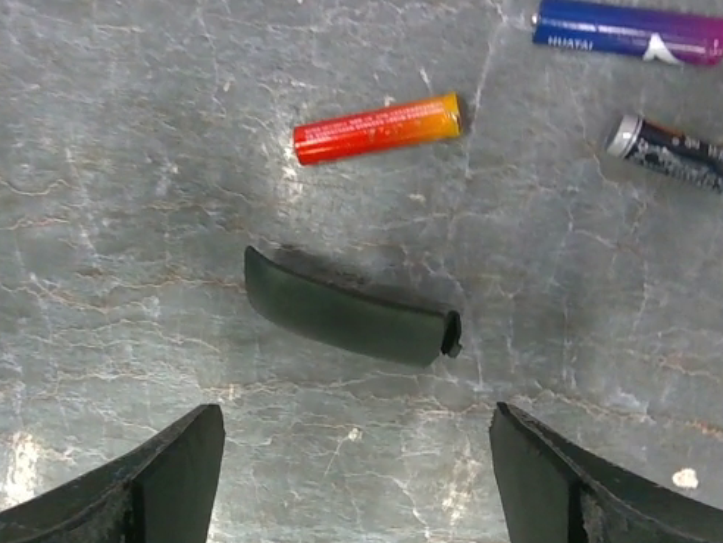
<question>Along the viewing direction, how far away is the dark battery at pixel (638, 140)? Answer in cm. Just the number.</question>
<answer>13.5</answer>
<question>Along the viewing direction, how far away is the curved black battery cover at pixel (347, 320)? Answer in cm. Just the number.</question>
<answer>16.0</answer>
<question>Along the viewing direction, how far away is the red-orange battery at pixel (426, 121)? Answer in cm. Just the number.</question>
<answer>14.2</answer>
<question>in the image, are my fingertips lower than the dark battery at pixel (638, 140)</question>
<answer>yes</answer>
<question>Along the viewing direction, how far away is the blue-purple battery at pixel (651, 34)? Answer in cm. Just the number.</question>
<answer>12.9</answer>
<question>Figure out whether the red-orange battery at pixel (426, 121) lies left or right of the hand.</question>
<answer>right</answer>
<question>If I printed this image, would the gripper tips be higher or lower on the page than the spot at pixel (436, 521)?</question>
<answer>higher</answer>
